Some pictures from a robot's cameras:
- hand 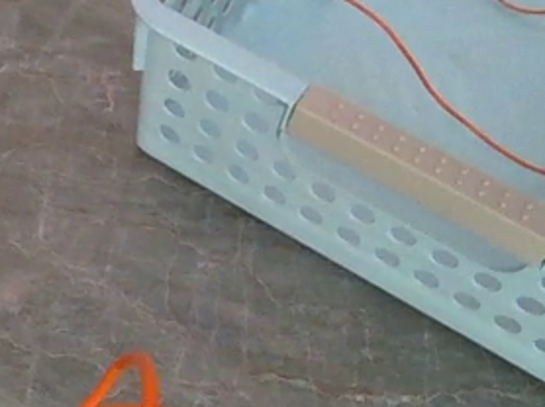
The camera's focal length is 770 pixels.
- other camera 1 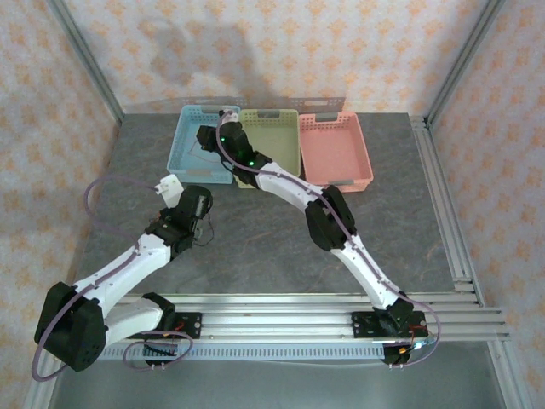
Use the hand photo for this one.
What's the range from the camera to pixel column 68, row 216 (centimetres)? 27.9 centimetres
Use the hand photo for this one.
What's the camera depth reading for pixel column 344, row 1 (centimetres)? 37.7 centimetres
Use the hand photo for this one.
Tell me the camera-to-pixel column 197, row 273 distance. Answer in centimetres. 28.1 centimetres
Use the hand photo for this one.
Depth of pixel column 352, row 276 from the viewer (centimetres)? 29.6 centimetres
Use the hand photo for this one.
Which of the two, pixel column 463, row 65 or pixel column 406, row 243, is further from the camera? pixel column 463, row 65
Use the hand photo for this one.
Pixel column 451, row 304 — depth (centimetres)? 27.7 centimetres
